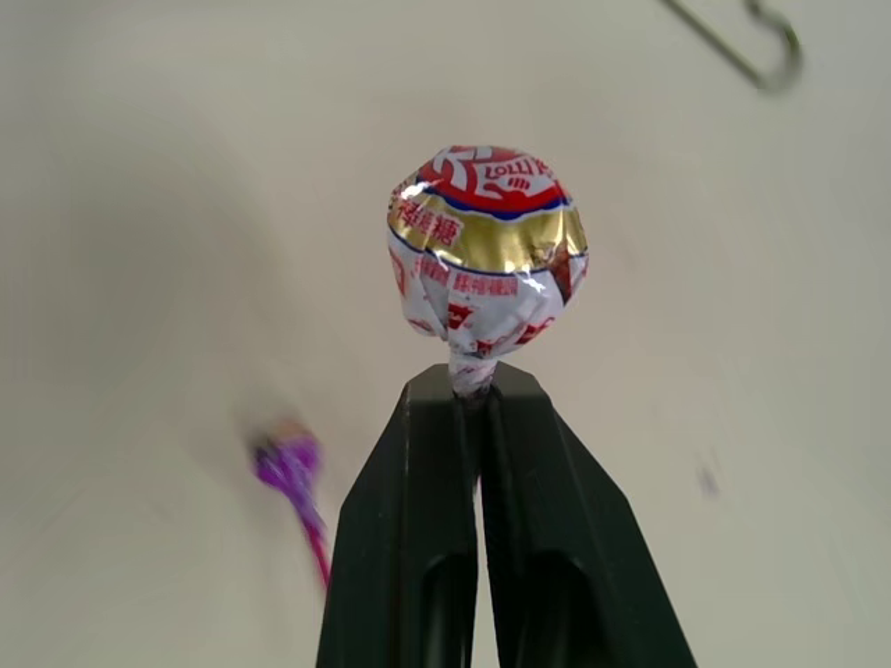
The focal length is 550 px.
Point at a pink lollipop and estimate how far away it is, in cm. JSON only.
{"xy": [486, 244], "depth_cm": 7.3}
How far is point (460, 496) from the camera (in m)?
0.066
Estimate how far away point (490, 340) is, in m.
0.075
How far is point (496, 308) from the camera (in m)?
0.073
